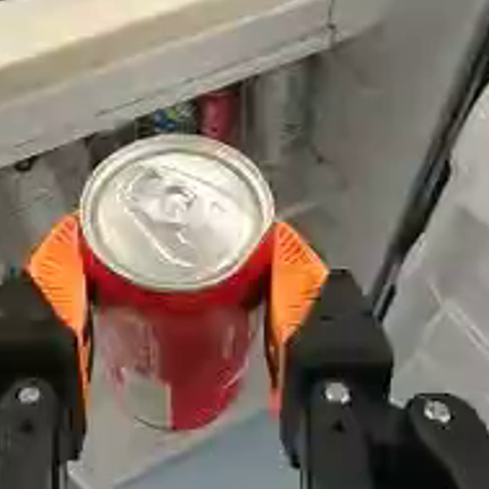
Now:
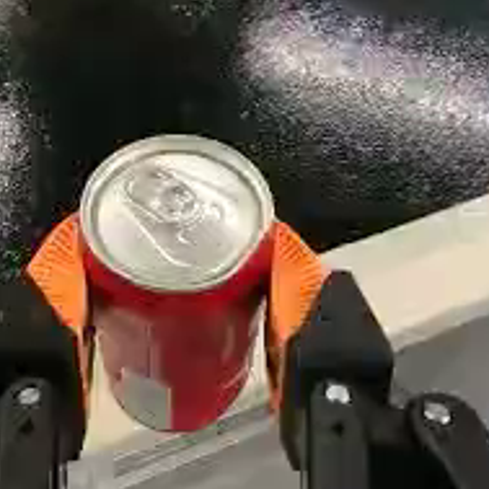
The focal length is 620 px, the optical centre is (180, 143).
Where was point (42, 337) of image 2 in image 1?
on the gripper
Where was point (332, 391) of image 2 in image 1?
on the gripper
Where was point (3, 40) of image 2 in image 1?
out of view
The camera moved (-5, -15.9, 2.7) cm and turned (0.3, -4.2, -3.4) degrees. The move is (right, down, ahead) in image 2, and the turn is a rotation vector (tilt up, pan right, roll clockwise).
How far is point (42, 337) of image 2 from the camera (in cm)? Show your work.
Same point in image 1: it moves with the camera, so can't triangulate
Estimated depth ≈ 13.2 cm
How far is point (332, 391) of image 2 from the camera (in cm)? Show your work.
Same point in image 1: it moves with the camera, so can't triangulate
Estimated depth ≈ 12.7 cm
